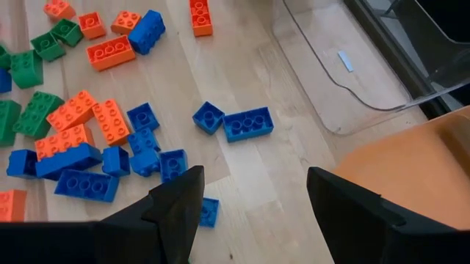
> If I tell someone standing where the camera is to look left of the green block at (31, 125) to find the orange block at (110, 53), is that correct advice?
no
> Which would a vertical shutter slit moving right-to-left across the frame expose first, the orange block at (110, 53) or the green block at (31, 125)?
the orange block
> Rotating the picture 90 degrees counterclockwise, which would sit farther right, the green block at (31, 125) or the orange block at (110, 53)?
the green block
